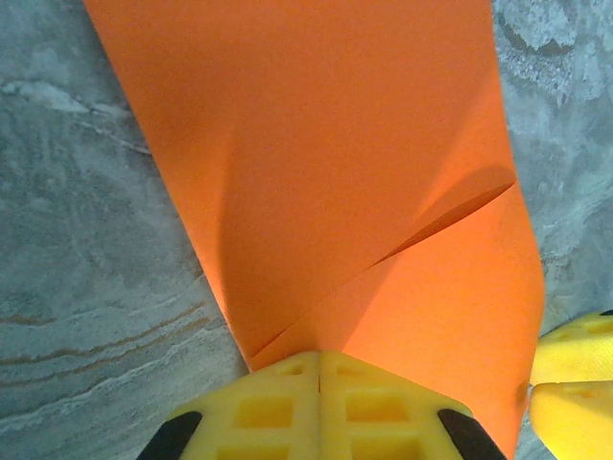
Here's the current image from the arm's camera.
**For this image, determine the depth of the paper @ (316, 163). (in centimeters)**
Approximately 8.2 cm.

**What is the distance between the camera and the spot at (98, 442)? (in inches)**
Estimated at 2.8 in.

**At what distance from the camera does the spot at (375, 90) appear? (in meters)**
Estimated at 0.087 m.

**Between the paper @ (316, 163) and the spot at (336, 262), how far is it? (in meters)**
They're about 0.024 m apart.

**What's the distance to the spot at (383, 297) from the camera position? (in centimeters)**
The camera is 10.0 cm from the spot at (383, 297).

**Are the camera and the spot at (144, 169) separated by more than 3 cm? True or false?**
True

